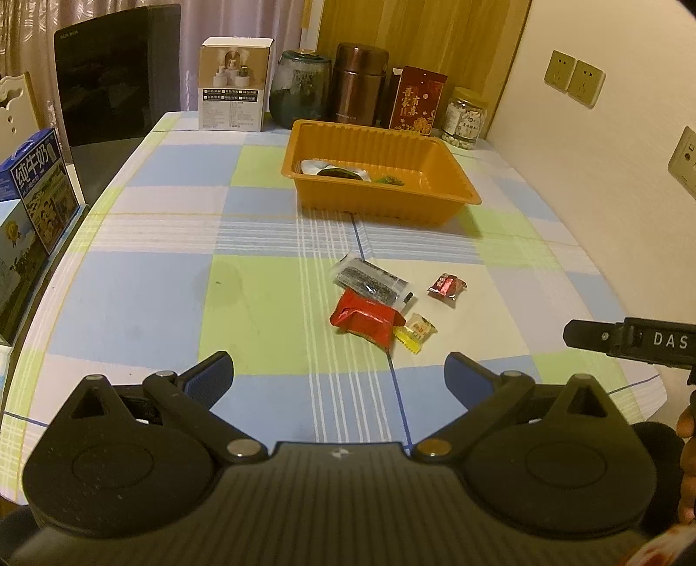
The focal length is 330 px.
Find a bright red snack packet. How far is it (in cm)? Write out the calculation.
Location: (363, 317)
Opposite edges: (337, 304), (392, 330)
Span in pixels = √((392 − 337)² + (330 − 304)²) = 61 px
Physical span ≈ 5.8 cm
Distance = focal length × physical span / span in pixels = 330 × 5.8 / 61 = 31.4 cm
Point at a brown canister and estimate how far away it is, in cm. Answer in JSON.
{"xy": [361, 65], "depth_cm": 55.6}
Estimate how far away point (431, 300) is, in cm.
35.9
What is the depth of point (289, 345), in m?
0.292
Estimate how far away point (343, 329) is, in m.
0.315
